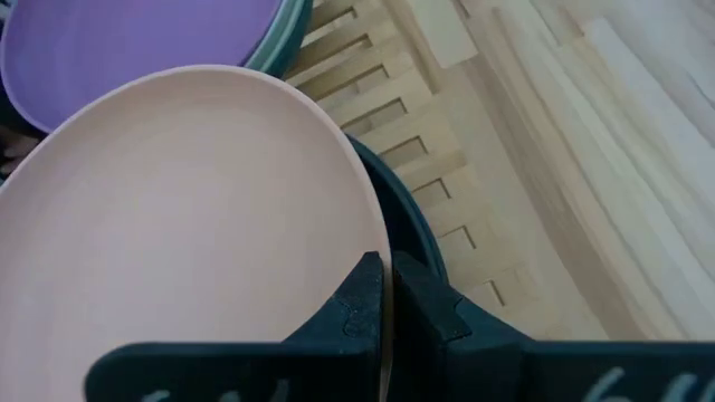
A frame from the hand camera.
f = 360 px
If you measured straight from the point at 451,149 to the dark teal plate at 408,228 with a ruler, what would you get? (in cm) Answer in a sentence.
The segment joining the point at 451,149 and the dark teal plate at 408,228 has a length of 5.5 centimeters.

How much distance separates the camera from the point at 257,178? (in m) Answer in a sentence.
The distance between the lens and the point at 257,178 is 0.141 meters.

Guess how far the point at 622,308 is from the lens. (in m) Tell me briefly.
The depth of the point at 622,308 is 0.278 meters.

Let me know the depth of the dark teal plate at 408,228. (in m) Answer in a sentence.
The dark teal plate at 408,228 lies at roughly 0.153 meters from the camera.

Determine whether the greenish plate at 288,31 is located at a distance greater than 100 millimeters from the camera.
yes

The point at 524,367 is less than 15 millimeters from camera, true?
no

